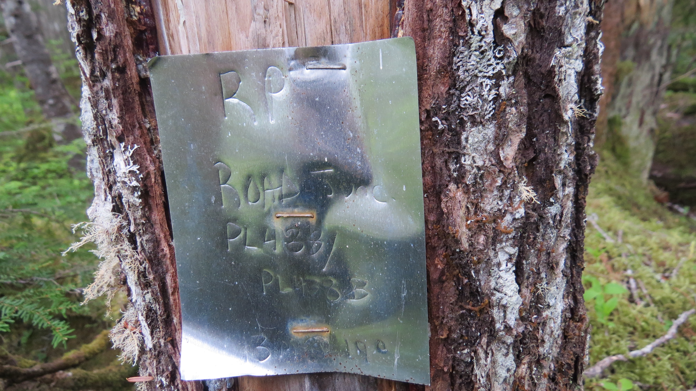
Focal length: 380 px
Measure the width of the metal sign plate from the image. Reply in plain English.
Probably around 0.071 m.
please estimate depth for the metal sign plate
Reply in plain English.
Roughly 0.108 m.
